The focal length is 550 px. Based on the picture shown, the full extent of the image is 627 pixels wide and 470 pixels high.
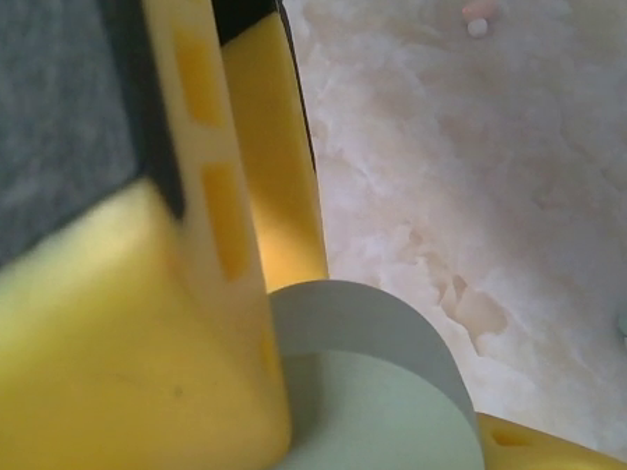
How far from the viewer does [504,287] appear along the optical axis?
30.5cm

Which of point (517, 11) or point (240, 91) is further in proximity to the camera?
point (517, 11)

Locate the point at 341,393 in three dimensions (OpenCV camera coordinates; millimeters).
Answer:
(3, 18, 63)

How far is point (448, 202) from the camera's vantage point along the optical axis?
326mm

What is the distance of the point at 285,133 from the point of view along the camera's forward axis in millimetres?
111

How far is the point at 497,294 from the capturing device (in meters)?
0.30

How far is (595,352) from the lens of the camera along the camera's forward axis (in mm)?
288

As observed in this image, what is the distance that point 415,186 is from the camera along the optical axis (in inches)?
13.07

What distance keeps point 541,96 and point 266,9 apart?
0.29m

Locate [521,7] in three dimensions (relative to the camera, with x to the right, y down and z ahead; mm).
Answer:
(141, -155, 367)

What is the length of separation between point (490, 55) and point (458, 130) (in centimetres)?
6.1

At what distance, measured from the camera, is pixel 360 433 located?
0.209 ft

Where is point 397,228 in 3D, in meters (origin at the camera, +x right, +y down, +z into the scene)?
(0.050, -0.004, 0.324)

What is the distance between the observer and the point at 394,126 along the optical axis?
34.8 centimetres

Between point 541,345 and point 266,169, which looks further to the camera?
point 541,345

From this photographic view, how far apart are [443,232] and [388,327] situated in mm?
256

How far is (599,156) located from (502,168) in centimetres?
5.9

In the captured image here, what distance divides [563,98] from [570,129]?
0.02m

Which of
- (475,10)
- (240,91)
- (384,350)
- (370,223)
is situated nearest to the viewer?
(384,350)

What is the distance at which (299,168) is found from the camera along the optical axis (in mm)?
115

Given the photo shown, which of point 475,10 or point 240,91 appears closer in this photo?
point 240,91

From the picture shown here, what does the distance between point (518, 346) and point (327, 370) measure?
0.26 m

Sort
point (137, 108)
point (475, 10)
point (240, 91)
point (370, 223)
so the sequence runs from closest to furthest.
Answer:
point (137, 108)
point (240, 91)
point (370, 223)
point (475, 10)
